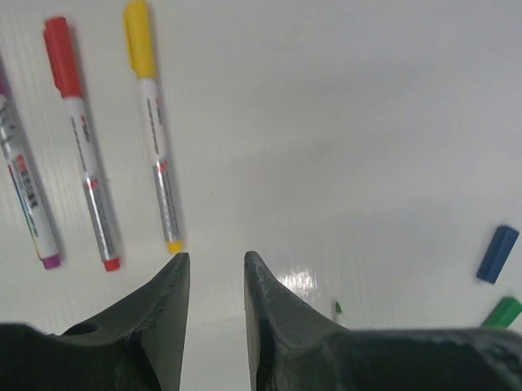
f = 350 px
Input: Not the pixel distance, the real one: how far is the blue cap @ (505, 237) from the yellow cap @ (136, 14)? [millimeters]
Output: around 275 mm
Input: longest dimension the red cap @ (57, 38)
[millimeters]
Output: around 40 mm
